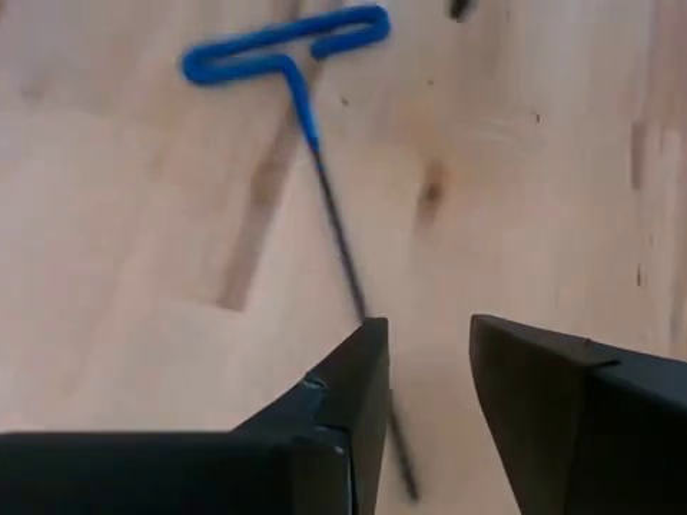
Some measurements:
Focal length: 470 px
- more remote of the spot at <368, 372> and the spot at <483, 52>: The spot at <483, 52>
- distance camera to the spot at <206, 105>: 17.8 cm
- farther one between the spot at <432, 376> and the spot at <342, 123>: The spot at <342, 123>
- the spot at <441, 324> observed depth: 14.6 cm
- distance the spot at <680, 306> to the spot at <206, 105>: 18.0 cm
